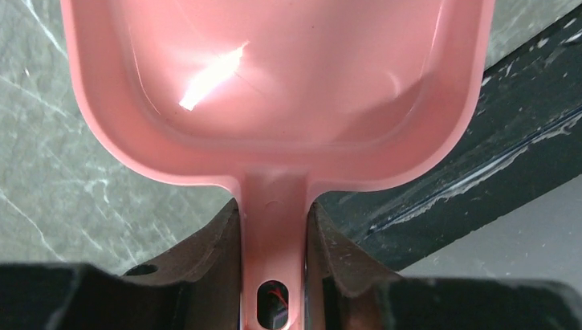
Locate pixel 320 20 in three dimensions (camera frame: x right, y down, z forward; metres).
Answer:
(0.012, -0.056, 0.133)

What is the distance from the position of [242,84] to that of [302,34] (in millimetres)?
31

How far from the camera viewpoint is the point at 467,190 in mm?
269

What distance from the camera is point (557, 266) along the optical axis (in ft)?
1.028

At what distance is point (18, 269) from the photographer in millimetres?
35

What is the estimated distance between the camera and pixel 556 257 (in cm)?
30.8

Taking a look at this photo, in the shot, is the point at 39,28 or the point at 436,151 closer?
the point at 436,151

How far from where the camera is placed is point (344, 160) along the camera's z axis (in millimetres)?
136

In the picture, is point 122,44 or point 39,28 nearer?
point 122,44

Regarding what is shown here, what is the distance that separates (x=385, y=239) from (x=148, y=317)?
0.272m

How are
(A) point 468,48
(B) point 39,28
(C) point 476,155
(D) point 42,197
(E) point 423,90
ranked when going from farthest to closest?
(D) point 42,197 → (C) point 476,155 → (B) point 39,28 → (E) point 423,90 → (A) point 468,48

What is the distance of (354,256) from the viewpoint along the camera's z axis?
0.287ft

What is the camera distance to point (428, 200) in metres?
0.276

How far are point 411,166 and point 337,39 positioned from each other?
5.7 cm

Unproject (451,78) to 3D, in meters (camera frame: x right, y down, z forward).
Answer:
(0.058, -0.031, 0.124)

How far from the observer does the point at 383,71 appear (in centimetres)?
13.7

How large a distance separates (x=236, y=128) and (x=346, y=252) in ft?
0.249

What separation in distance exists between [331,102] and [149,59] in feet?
0.245

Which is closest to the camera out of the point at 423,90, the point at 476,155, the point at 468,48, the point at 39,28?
the point at 468,48

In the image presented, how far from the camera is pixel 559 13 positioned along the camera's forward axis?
20.3 cm

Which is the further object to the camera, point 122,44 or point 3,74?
point 3,74

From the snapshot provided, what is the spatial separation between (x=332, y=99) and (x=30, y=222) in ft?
0.994

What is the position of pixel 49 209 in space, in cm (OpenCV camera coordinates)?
(-20.6, 3.8, 29.4)
